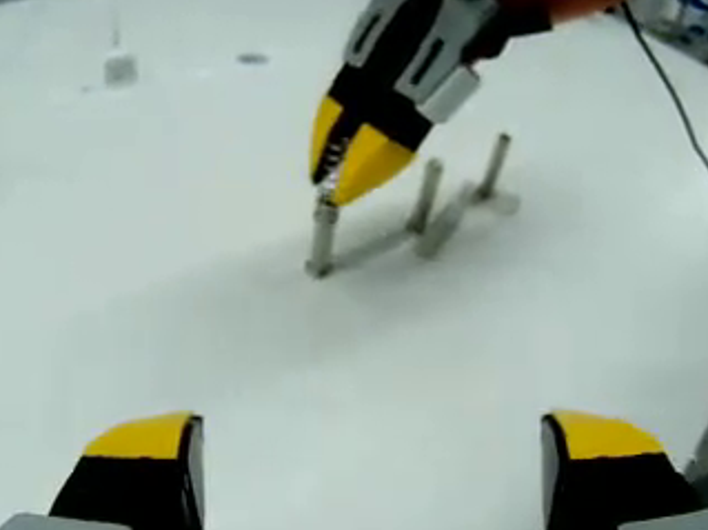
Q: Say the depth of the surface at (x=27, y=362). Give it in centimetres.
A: The distance from the camera to the surface at (x=27, y=362) is 21.4 cm.
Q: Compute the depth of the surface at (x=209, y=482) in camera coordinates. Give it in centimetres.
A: The distance between the lens and the surface at (x=209, y=482) is 19.5 cm.
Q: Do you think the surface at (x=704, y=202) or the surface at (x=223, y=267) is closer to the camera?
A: The nearer to the camera, of the surface at (x=704, y=202) and the surface at (x=223, y=267), is the surface at (x=223, y=267).
